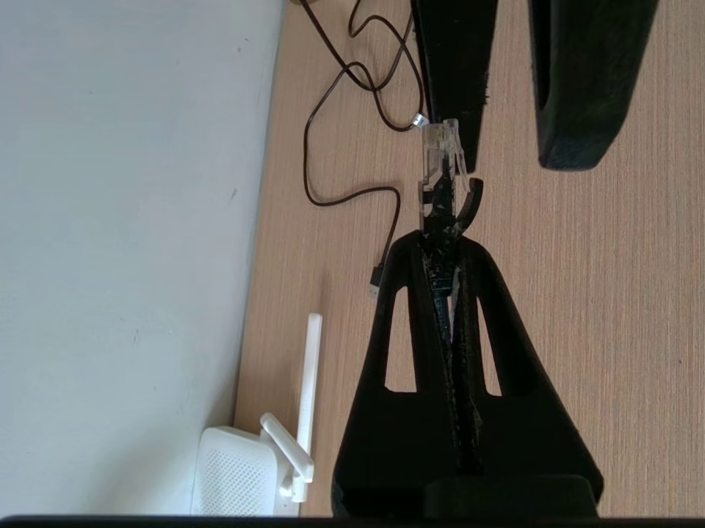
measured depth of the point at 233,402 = 52 centimeters
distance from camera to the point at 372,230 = 44 centimeters
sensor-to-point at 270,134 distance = 55 centimeters
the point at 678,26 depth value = 31 centimeters
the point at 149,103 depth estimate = 47 centimeters
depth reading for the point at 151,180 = 47 centimeters
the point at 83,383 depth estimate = 42 centimeters
